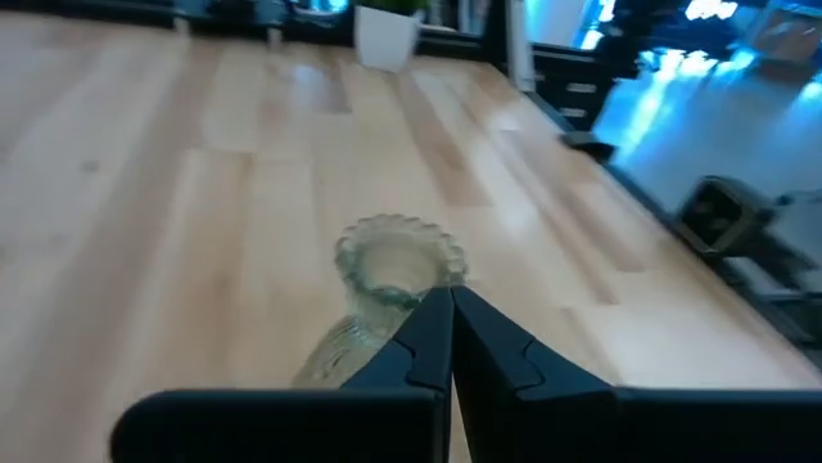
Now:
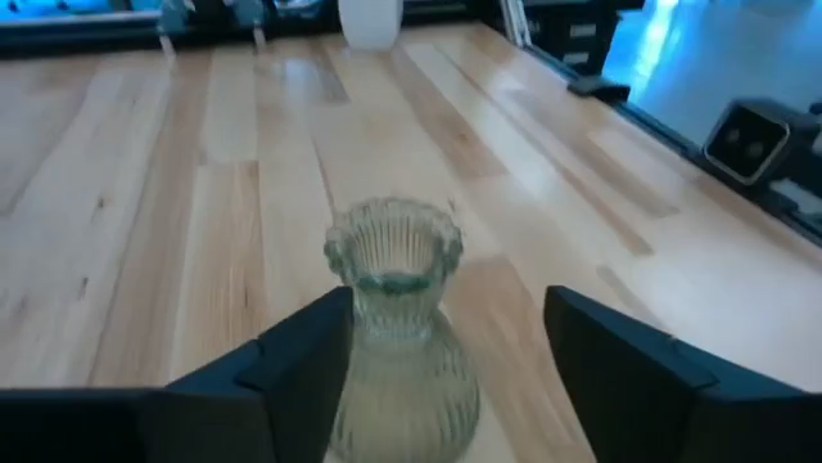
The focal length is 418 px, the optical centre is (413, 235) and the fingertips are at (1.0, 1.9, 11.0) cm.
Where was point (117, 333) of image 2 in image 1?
[89, 297]
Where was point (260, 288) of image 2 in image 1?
[235, 278]
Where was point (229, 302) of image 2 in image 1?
[204, 286]
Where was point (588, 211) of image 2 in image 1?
[562, 254]
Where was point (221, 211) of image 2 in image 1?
[209, 196]
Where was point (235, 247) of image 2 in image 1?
[218, 234]
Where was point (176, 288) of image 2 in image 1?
[154, 263]
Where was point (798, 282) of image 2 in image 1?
[740, 351]
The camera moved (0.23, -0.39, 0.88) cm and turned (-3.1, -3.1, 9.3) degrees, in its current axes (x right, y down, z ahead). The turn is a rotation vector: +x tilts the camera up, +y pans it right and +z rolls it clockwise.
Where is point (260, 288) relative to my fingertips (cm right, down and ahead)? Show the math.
In image 1: (235, 278)
Lens distortion: small
With the camera's turn undone = (235, 278) rotated by (3.1, 3.1, -9.3) degrees = (269, 280)
Parallax in x = 269 - 260 = 9 px, too small to triangulate
Depth by eye ≈ 23.0 cm
Right of the camera = (x - centre x) * depth / focal length = (260 - 413) * 23.0 / 418 = -8.4 cm
Down from the camera = (y - centre y) * depth / focal length = (288 - 235) * 23.0 / 418 = 2.9 cm
From the fingertips = (right, down, depth) - fingertips = (-8.4, 2.9, 23.0) - (1.0, 1.9, 11.0) = (-9.4, 1.0, 12.0) cm
Would the fingertips close on that exact spot? no
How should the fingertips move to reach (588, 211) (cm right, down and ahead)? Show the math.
In image 1: (562, 254)
Lens distortion: small
With the camera's turn undone = (562, 254) rotated by (3.1, 3.1, -9.3) degrees = (587, 205)
Parallax in y = 205 - 211 = -6 px, too small to triangulate
Depth by eye ≈ 28.6 cm
Right of the camera = (x - centre x) * depth / focal length = (588 - 413) * 28.6 / 418 = 12.0 cm
Down from the camera = (y - centre y) * depth / focal length = (211 - 235) * 28.6 / 418 = -1.6 cm
From the fingertips = (right, down, depth) - fingertips = (12.0, -1.6, 28.6) - (1.0, 1.9, 11.0) = (11.0, -3.5, 17.6) cm
Would the fingertips close on that exact spot? no
